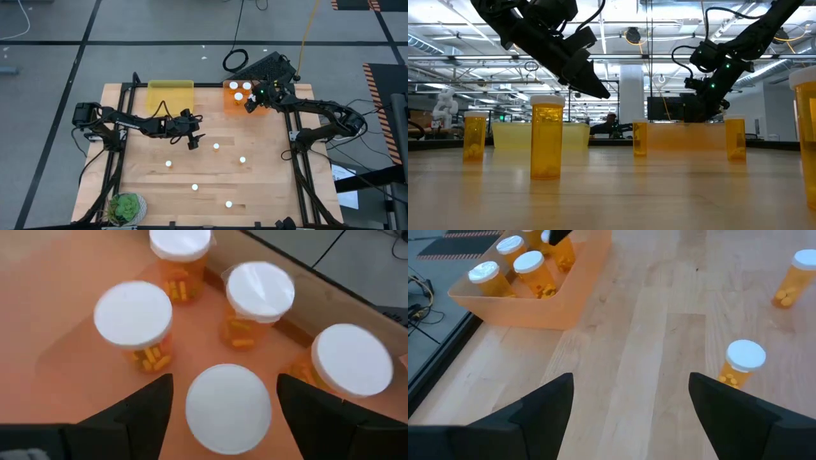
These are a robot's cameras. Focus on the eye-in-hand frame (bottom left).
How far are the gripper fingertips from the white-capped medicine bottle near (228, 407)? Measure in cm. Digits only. 1.4
